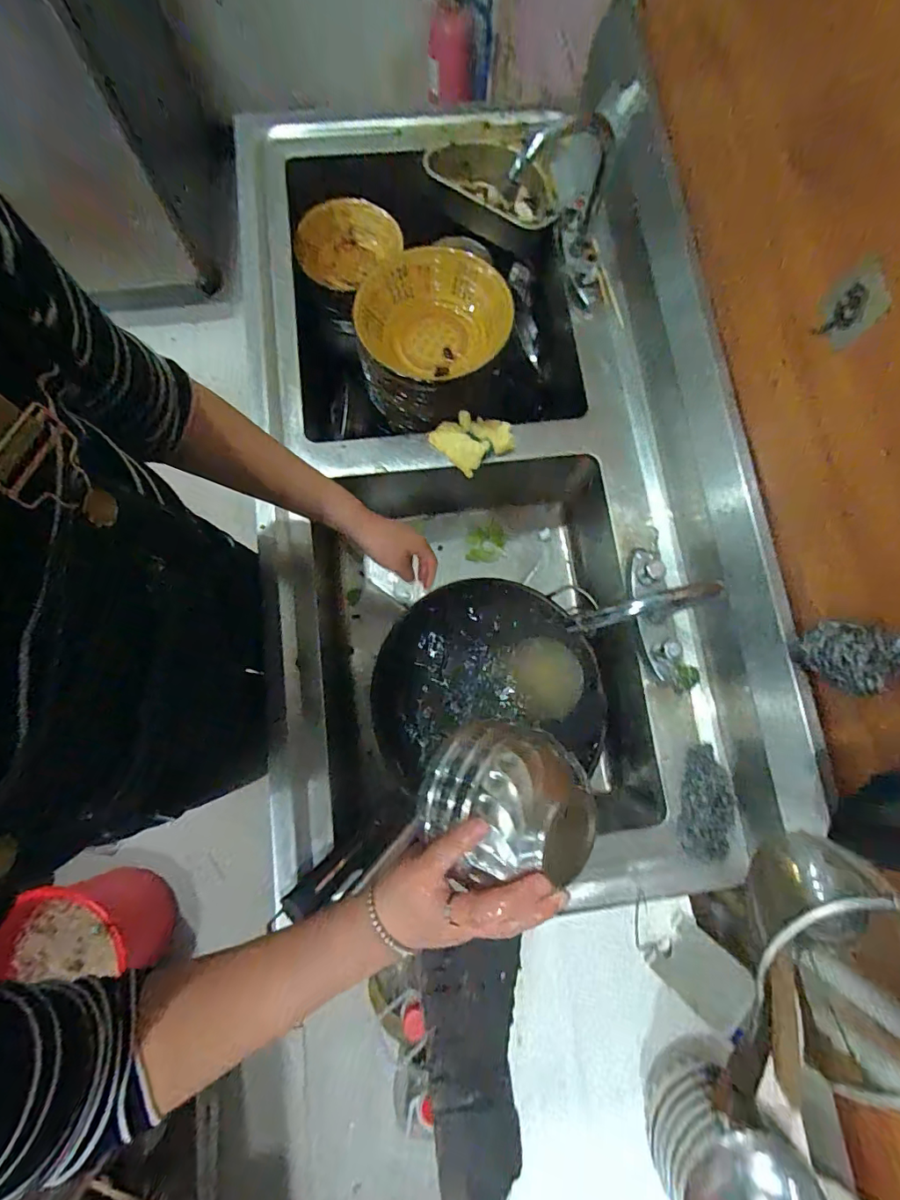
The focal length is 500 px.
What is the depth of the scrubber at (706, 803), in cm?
58.9
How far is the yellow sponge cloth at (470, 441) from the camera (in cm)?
68.5
